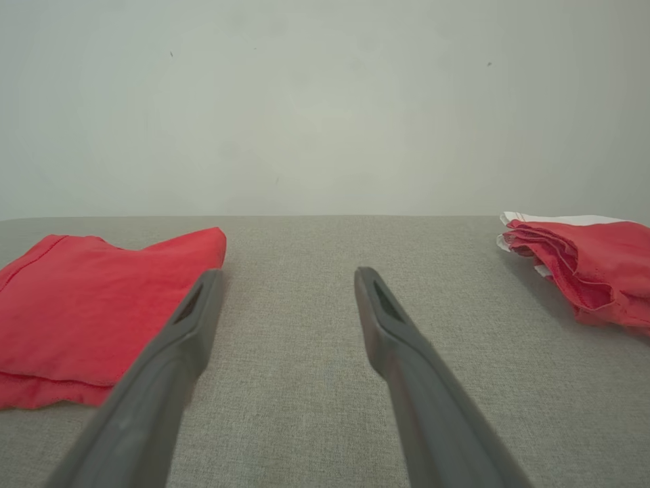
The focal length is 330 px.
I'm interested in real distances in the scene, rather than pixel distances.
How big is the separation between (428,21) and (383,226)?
0.333 metres

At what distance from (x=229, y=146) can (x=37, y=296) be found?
1.496 ft

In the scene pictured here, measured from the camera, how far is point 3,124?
2.145ft

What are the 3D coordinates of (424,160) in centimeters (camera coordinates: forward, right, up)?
(60.4, 17.0, 14.3)

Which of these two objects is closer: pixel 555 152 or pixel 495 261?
pixel 495 261

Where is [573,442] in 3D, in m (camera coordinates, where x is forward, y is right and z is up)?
(0.175, 0.132, -0.105)

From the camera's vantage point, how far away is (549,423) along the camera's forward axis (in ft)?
0.603

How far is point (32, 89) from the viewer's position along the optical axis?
0.619 metres

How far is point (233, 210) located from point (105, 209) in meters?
0.305

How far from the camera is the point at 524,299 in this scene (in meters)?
0.273

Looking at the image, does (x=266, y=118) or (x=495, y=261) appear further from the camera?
(x=266, y=118)

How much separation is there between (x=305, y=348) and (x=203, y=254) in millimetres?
110

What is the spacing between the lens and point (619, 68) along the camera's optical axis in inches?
20.47

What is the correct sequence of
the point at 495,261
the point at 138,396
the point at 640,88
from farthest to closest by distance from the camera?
the point at 640,88 → the point at 495,261 → the point at 138,396

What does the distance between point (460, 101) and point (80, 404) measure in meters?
0.615

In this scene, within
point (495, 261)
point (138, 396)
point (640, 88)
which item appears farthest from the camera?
point (640, 88)

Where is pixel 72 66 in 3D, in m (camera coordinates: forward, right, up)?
(0.596, -0.465, 0.330)

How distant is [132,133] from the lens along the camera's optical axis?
63.8cm

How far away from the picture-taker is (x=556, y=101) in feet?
1.794

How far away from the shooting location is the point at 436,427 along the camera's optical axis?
61mm

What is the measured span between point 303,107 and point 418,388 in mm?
585

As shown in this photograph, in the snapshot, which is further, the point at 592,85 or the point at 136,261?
the point at 592,85

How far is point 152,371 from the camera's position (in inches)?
2.64
